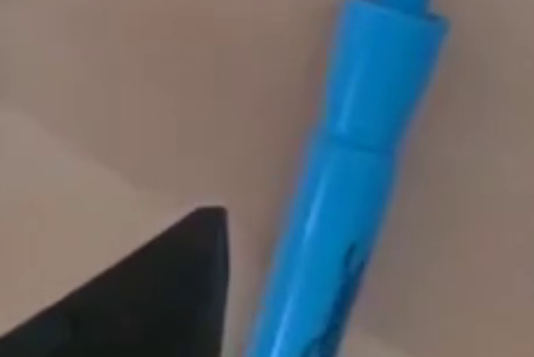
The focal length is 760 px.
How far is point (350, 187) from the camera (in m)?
0.12
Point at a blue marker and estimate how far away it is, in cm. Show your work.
Pixel: (390, 31)
Opposite edges: (276, 251), (360, 279)
Apparent span = sqrt((360 - 276)^2 + (279 - 251)^2) = 89 px
Real span: about 1.5 cm
Distance = focal length * real span / apparent span = 760 * 1.5 / 89 = 12.8 cm
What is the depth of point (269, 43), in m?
0.14
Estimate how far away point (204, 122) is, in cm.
13.9
